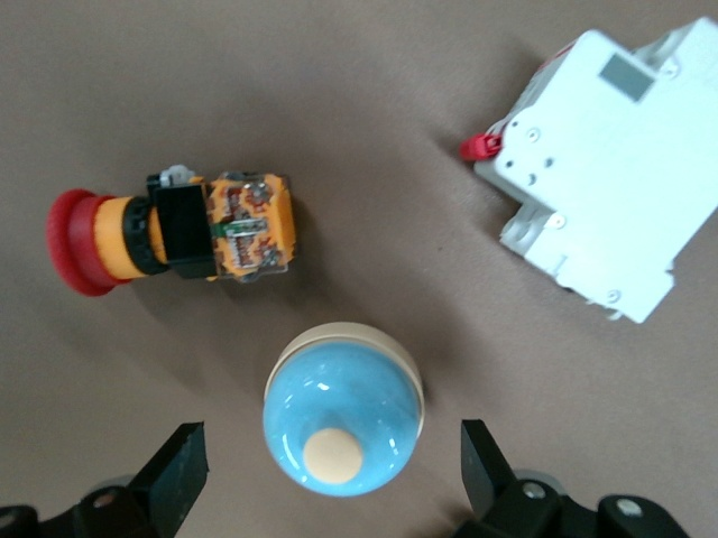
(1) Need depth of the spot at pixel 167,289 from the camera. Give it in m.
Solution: 0.178
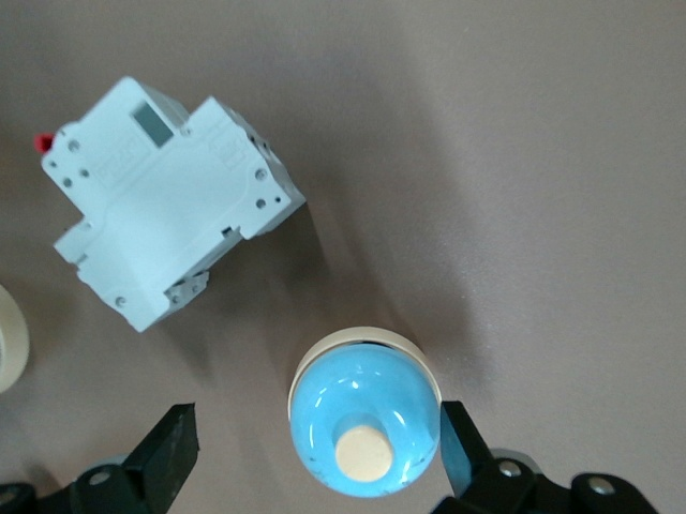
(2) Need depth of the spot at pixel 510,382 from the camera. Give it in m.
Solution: 0.176
